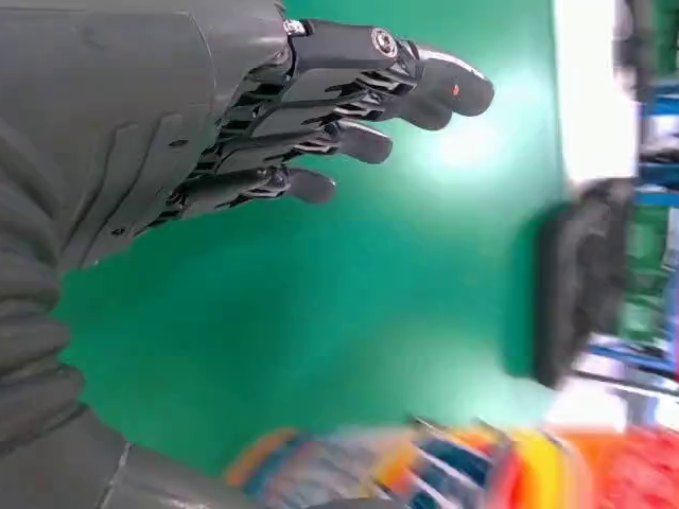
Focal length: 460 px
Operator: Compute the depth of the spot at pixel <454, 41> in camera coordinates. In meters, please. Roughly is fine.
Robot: Roughly 0.30 m from the viewpoint.
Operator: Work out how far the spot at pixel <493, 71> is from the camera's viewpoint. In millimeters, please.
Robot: 350 mm.
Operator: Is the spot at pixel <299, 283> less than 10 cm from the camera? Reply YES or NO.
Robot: NO
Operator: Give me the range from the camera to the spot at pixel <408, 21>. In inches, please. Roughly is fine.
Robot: Roughly 10 in.
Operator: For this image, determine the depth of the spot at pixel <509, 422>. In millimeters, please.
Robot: 518 mm from the camera.
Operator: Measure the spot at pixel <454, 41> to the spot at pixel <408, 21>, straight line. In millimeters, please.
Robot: Roughly 55 mm in a straight line.
